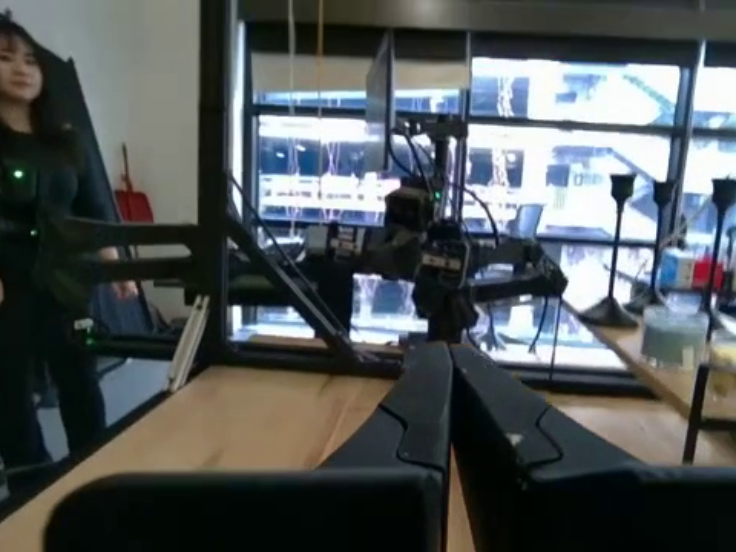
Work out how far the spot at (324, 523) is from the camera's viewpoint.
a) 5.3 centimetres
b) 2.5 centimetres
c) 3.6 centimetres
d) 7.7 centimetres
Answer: c)
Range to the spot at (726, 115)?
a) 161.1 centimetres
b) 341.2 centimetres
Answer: b)
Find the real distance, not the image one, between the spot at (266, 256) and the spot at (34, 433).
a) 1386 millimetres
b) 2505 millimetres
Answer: a)
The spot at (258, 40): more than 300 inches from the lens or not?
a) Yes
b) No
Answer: b)
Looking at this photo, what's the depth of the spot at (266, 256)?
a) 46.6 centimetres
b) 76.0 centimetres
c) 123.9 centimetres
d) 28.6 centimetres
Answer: b)
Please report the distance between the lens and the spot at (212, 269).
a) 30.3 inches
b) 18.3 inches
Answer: a)
